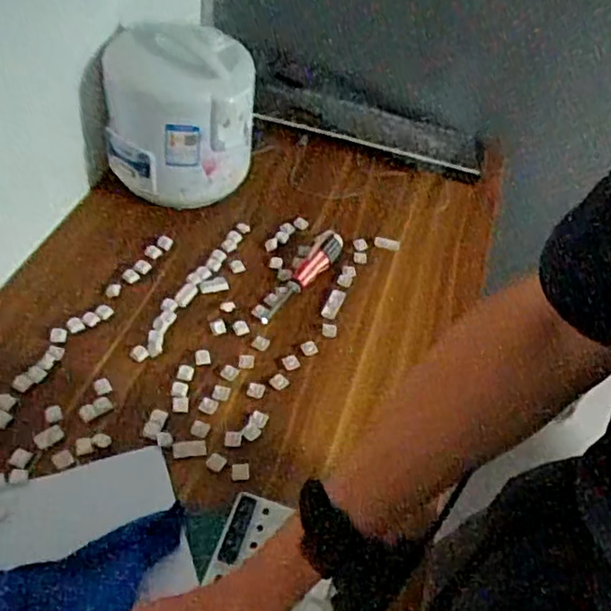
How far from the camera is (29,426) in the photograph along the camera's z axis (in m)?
0.729

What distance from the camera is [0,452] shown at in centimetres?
70.6

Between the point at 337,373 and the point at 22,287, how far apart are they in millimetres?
436

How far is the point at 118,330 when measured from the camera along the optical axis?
2.732 ft

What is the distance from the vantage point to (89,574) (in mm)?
610

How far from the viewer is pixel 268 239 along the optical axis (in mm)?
976

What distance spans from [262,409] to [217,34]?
0.601m

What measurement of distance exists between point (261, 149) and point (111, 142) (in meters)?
0.260

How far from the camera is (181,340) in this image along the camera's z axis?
2.736 ft

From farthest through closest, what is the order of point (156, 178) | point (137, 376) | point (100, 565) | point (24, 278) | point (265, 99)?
point (265, 99) → point (156, 178) → point (24, 278) → point (137, 376) → point (100, 565)

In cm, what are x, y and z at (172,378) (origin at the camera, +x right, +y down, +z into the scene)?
(-16.1, 8.9, 78.6)

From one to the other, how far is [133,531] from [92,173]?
601mm

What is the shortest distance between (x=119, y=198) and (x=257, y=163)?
0.237 meters

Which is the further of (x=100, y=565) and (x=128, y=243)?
(x=128, y=243)

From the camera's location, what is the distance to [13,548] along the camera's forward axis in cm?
66.7

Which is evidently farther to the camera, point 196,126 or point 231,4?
point 231,4

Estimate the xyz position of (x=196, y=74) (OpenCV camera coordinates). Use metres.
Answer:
(-0.157, -0.332, 0.932)

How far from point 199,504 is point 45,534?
0.166 m

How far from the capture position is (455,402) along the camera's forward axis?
0.772m

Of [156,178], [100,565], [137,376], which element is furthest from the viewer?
[156,178]

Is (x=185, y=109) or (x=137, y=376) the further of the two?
(x=185, y=109)

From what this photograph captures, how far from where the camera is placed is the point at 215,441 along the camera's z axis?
0.734 m

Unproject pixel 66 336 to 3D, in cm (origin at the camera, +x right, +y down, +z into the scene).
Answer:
(-30.6, 4.0, 82.9)
